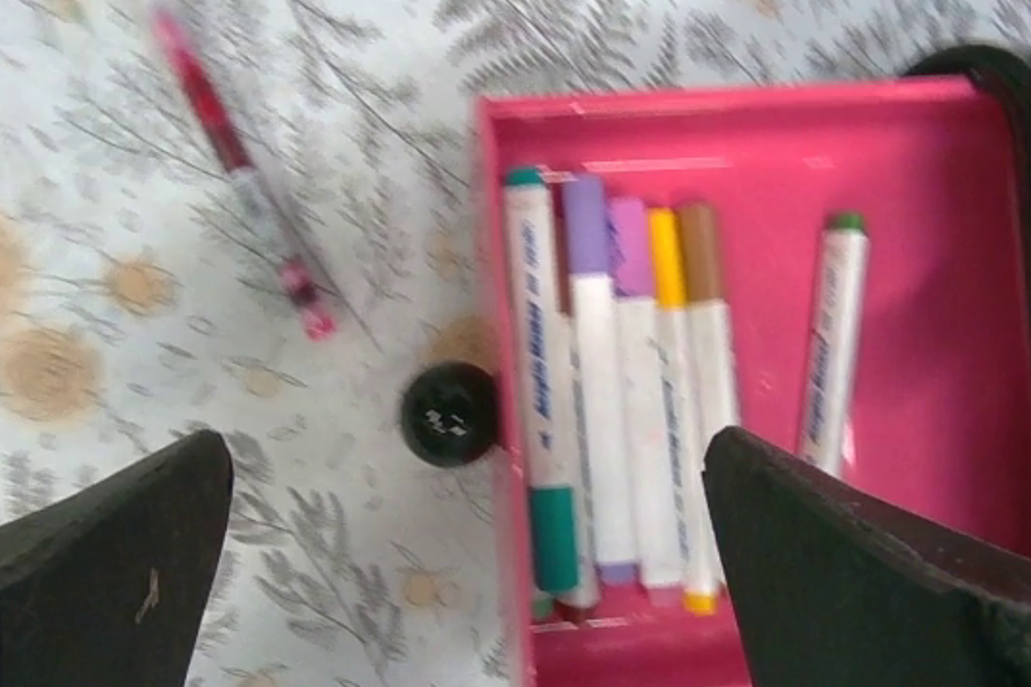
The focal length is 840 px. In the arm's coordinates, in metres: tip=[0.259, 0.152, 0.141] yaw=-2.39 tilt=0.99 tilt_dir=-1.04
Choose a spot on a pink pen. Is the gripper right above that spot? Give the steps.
Pink pen: at (256, 199)
Going straight down, the gripper lands at: (340, 428)
Gap right in the picture ≈ -0.029 m
Gap up in the picture ≈ 0.074 m
Picture right, in the arm's axes = (cos(yaw), sin(yaw)) = (cos(-2.39), sin(-2.39)) = (-0.731, -0.683)
Picture up, in the arm's axes = (-sin(yaw), cos(yaw)) = (0.683, -0.731)
Move = gap right · picture right + gap up · picture up = -0.029 · (-0.731, -0.683) + 0.074 · (0.683, -0.731) = (0.072, -0.034) m
Goal = tip + move = (0.259, 0.152) + (0.072, -0.034) = (0.331, 0.118) m
Length of the move = √(0.072² + (-0.034)²) = 0.080 m
Lined up (within 0.02 m)? 0.080 ≥ 0.02, so no
